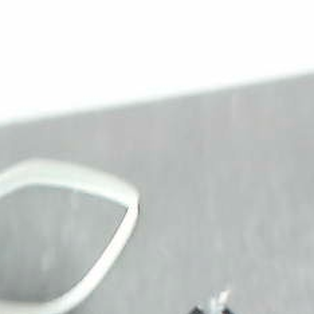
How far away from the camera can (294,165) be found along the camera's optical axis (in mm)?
578

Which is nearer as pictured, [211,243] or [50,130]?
[211,243]

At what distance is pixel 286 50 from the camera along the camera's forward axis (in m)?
0.715

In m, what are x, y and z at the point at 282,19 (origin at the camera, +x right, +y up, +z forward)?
(0.143, 0.157, 0.694)

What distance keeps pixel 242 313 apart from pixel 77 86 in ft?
1.317

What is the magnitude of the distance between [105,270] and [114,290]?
0.084 feet

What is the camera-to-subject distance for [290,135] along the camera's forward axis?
2.041ft

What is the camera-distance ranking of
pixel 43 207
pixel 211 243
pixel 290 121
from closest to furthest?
pixel 211 243
pixel 43 207
pixel 290 121

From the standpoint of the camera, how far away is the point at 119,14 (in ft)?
2.291

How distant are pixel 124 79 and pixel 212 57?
4.31 inches

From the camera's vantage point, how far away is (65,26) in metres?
0.707

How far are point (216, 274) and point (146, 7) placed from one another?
1.124 feet

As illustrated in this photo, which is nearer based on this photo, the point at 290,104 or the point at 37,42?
the point at 290,104

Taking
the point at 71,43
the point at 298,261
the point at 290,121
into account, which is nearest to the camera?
the point at 298,261

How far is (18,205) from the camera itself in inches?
23.87

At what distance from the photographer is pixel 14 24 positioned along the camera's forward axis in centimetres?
70.9

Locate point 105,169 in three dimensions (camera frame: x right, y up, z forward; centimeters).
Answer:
(-5.3, -1.3, 63.2)

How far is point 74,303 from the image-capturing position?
0.476 metres

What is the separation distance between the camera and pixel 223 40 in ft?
2.334

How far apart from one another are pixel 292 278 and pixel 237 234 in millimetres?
72

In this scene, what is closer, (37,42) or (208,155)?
(208,155)

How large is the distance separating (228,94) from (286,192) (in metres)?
0.204

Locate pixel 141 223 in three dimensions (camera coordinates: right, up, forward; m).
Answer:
(-0.014, -0.060, 0.549)
